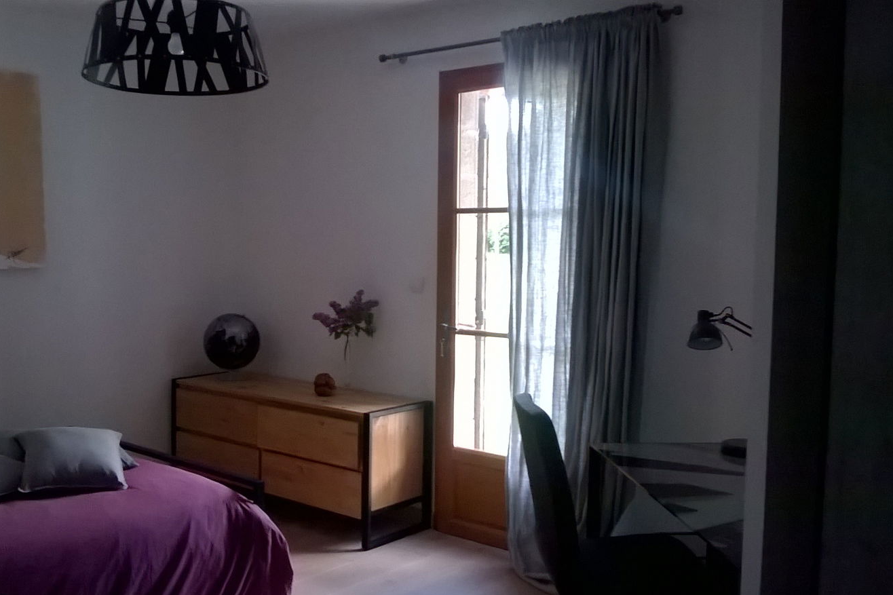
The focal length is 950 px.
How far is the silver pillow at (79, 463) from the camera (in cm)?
360.0
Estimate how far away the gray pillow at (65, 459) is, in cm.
360.0
